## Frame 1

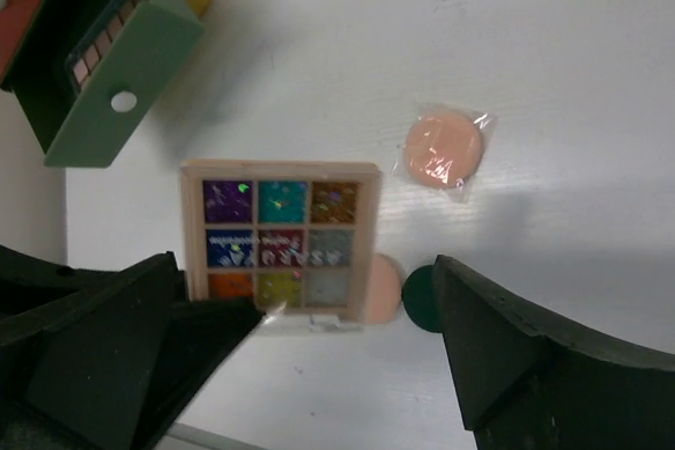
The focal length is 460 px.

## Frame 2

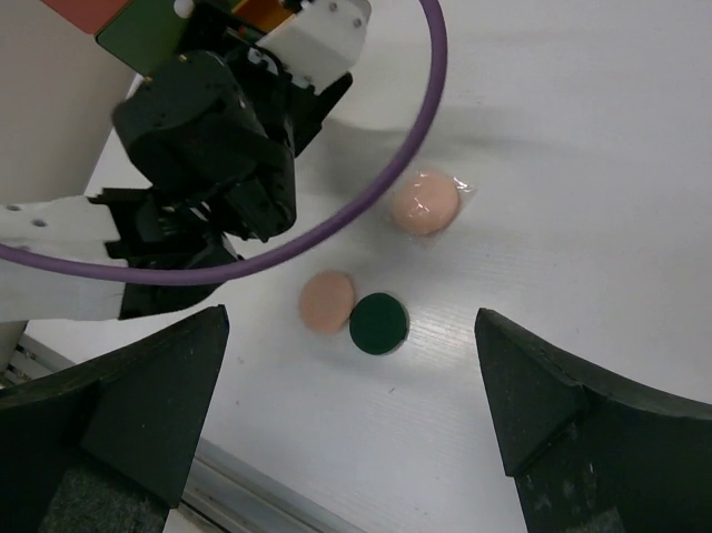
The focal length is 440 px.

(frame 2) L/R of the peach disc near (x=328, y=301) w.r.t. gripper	left
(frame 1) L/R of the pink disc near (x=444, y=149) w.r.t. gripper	right
